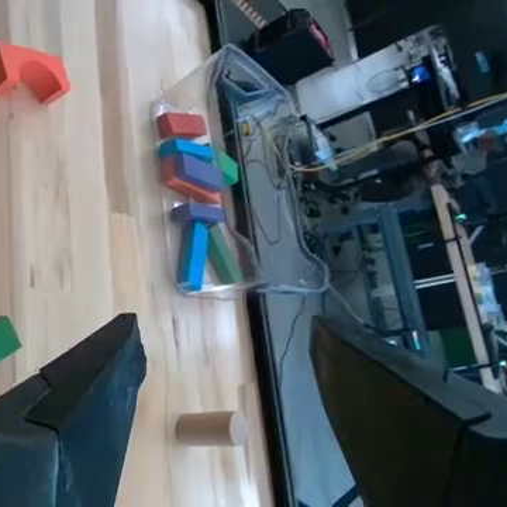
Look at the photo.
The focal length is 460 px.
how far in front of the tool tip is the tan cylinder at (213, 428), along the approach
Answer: Something like 22.8 cm.
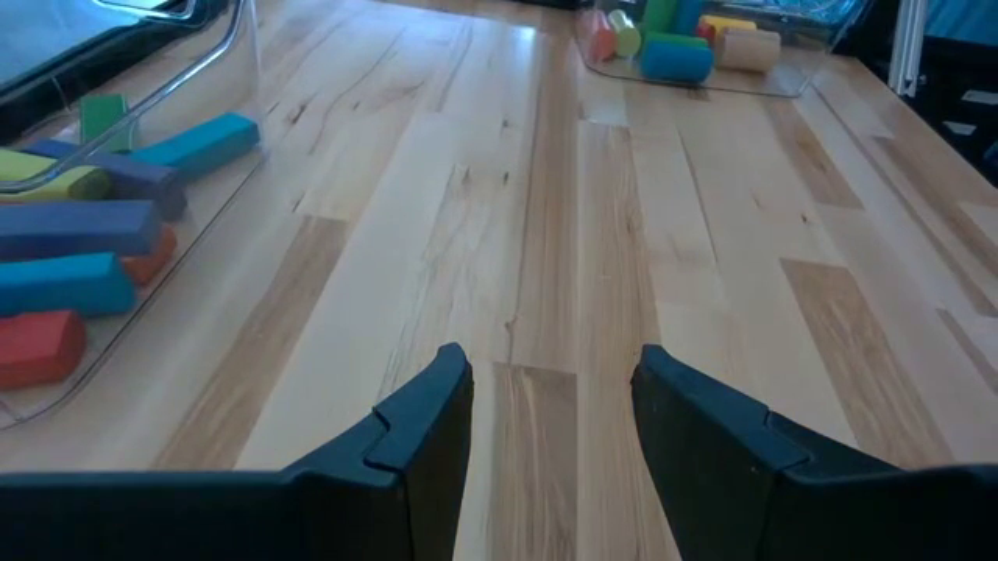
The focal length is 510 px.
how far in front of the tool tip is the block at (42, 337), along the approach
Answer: Something like 8.1 cm.
